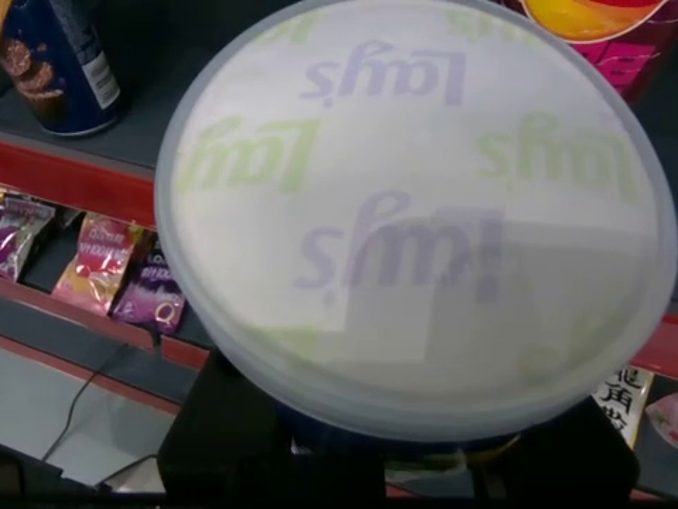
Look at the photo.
| the surface at (146, 85) depth estimate | 0.38 meters |
| the surface at (28, 427) camera range | 1.14 meters |
| the surface at (44, 447) compared to the surface at (36, 89), nearer | the surface at (36, 89) |
| the surface at (108, 156)-the surface at (96, 266) closer to camera | the surface at (108, 156) |
| 3D dist the surface at (96, 266) to the surface at (108, 156) | 0.48 meters |
